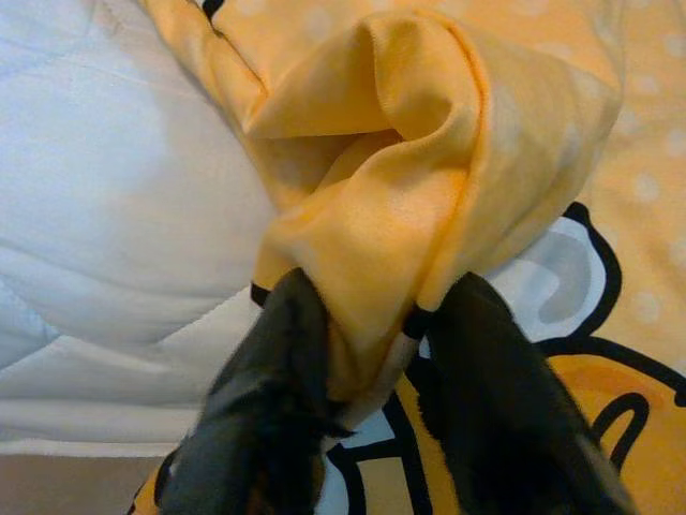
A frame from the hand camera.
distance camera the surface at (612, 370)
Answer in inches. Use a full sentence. The range from the camera to the surface at (612, 370) is 5.0 in.
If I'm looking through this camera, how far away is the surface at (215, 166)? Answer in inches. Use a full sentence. The z-distance from the camera to the surface at (215, 166) is 5.4 in.
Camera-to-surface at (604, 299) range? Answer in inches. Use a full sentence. Seen from the camera, the surface at (604, 299) lies at a depth of 5.1 in.
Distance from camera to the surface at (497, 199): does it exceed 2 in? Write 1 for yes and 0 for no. 1
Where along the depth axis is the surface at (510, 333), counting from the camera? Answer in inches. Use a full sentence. Measured from the camera, the surface at (510, 333) is 2.6 in away.
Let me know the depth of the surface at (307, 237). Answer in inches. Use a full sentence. The surface at (307, 237) has a depth from the camera of 3.4 in.
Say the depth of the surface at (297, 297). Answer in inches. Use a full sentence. From the viewpoint of this photo, the surface at (297, 297) is 3.0 in away.
